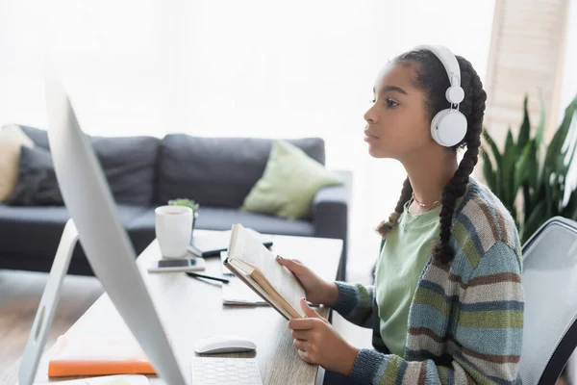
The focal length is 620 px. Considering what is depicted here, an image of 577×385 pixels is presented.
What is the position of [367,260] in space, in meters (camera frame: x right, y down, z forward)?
(0.50, 0.43, 3.89)

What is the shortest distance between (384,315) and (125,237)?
986mm

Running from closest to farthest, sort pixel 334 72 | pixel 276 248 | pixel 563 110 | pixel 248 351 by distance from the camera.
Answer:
pixel 248 351 → pixel 276 248 → pixel 563 110 → pixel 334 72

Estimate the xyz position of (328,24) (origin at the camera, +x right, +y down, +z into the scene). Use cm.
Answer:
(25, -105, 388)

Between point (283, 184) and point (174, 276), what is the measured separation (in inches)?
71.9

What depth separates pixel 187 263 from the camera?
1610 millimetres

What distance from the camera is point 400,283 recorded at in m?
1.28

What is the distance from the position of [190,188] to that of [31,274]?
3.26 feet

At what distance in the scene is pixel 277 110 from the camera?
13.1 feet

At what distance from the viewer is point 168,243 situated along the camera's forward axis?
65.7 inches

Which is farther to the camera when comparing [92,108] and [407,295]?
[92,108]

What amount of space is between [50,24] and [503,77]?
282 centimetres

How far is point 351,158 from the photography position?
4016 millimetres

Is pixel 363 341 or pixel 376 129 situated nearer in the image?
pixel 376 129

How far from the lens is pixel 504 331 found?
1013 mm

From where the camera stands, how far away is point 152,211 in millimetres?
3389

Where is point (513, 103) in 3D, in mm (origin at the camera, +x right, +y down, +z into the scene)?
(1260, -499, 3477)

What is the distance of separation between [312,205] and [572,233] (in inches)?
79.9

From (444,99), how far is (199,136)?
8.69ft

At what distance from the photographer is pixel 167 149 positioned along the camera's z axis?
3.60m

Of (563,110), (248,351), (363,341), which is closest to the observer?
(248,351)

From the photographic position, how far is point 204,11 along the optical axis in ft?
13.0

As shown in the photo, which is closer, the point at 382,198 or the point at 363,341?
the point at 363,341
